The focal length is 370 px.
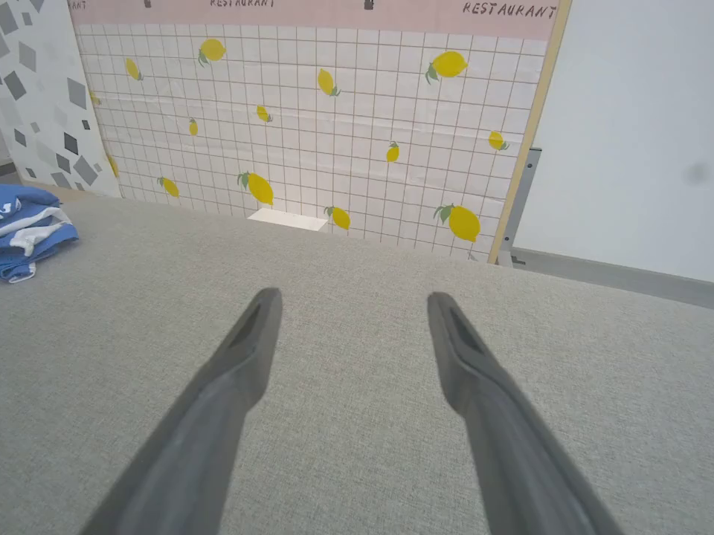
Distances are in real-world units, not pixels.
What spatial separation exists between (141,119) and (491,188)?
1.023 m

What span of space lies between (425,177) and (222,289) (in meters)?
0.671

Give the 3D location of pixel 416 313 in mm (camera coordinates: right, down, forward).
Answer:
(59, 45, 362)

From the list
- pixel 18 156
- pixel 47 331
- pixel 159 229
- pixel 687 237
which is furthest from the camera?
pixel 18 156

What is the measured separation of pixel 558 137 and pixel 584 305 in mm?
714

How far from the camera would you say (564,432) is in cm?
26.1

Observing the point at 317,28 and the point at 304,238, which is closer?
the point at 304,238

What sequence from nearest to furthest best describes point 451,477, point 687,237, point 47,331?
point 451,477
point 47,331
point 687,237

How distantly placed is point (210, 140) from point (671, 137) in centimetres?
118.4

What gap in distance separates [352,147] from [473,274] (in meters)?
0.603

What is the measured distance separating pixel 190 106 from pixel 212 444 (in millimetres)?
1144

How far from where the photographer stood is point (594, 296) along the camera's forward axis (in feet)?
1.389

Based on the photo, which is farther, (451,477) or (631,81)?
(631,81)

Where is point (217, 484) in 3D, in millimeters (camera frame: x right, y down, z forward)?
(-26, 40, 66)

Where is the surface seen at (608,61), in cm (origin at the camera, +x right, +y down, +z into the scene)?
(57.5, -47.2, 84.1)

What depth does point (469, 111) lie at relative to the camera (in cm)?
81.6

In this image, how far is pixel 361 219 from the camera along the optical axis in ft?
3.370

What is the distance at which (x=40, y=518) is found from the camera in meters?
0.202

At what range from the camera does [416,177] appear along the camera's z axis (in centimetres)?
92.4

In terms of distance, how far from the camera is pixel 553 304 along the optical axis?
15.71 inches

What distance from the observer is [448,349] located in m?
0.089

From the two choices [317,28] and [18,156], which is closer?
[317,28]

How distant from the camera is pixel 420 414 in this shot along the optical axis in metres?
0.266
